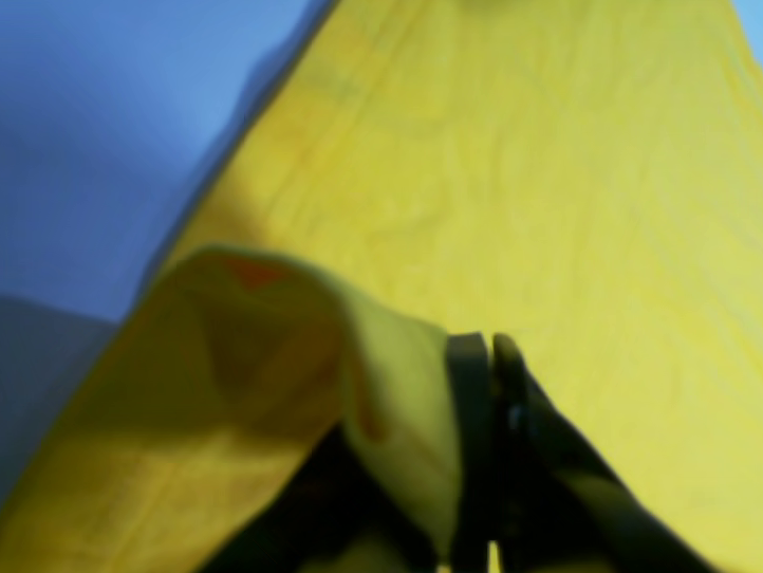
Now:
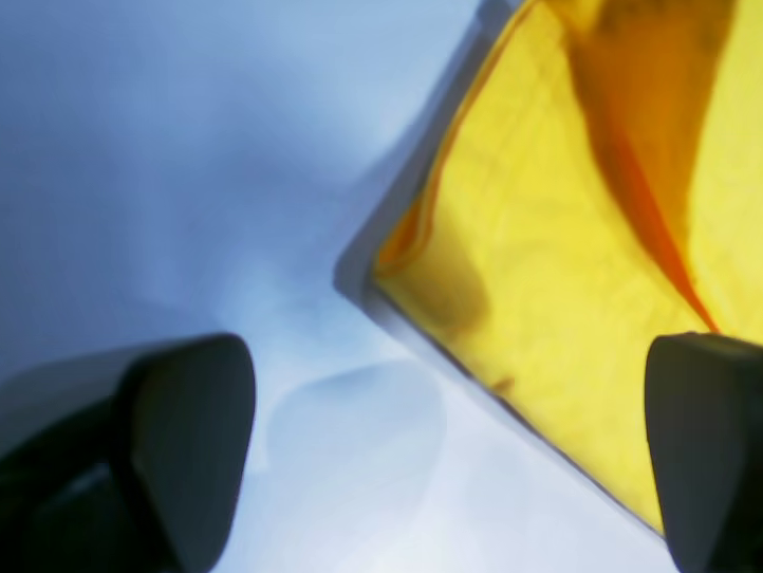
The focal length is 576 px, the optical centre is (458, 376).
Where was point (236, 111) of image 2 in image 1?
out of view
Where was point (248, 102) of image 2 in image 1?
out of view
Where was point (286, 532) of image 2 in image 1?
out of view
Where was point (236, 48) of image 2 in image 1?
out of view
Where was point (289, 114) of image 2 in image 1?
out of view
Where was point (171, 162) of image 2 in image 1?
out of view
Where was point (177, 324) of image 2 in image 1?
out of view
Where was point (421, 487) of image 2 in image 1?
out of view
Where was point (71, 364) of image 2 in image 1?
out of view
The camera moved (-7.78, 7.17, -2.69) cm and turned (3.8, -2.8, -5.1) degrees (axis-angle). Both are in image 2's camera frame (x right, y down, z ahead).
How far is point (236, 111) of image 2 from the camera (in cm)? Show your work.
Same point in image 1: out of view, so can't triangulate
Depth by eye ≈ 12.1 cm
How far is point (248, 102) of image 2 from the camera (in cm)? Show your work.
Same point in image 1: out of view, so can't triangulate
Depth by eye ≈ 12.3 cm
